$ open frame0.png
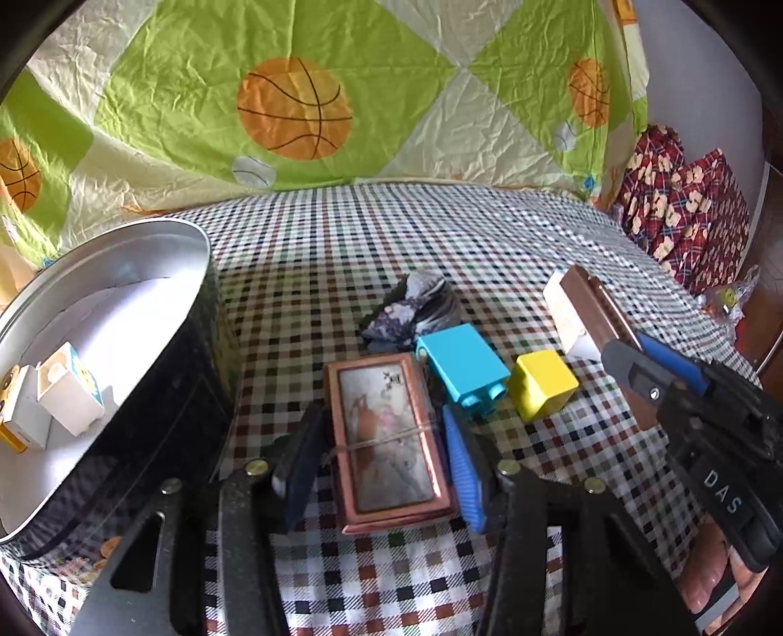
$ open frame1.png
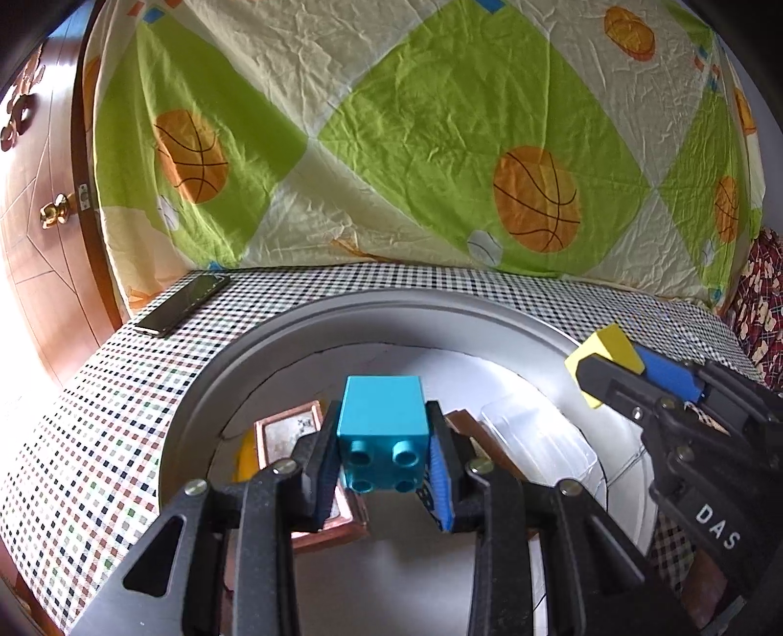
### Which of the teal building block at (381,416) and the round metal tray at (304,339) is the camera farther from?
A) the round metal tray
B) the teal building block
A)

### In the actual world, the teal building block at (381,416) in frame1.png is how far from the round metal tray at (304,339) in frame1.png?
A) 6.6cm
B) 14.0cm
B)

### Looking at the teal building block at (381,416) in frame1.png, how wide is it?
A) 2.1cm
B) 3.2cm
B)

